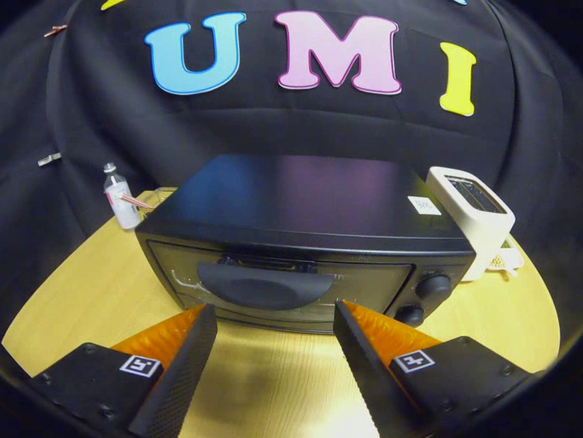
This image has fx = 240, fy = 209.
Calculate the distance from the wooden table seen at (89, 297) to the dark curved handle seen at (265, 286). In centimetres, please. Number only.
38.7
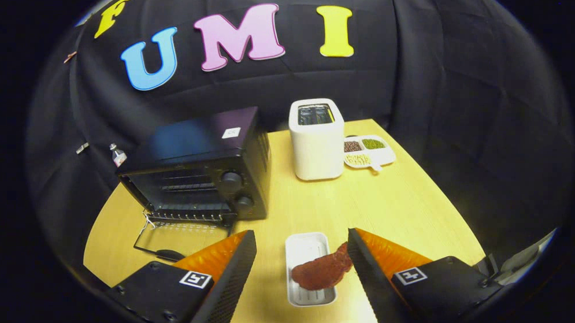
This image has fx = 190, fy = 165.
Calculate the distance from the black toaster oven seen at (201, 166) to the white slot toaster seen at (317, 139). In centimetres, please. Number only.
24.3
